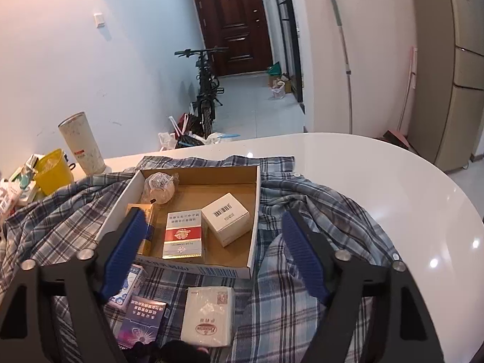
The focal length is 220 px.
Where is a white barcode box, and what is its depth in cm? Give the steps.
Location: (225, 216)
Endpoints: (216, 200), (239, 237)
Size in the image = sqrt((239 - 216)^2 + (237 - 200)^2) = 44 px
Real size ≈ 6.2 cm
Depth = focal length * real size / size in the image = 220 * 6.2 / 44 = 31.0 cm
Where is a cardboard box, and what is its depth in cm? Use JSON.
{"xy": [202, 185], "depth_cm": 40.8}
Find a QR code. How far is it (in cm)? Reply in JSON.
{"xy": [221, 296], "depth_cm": 20.8}
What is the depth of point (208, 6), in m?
3.338
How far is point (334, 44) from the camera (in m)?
1.134
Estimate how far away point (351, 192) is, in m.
0.321
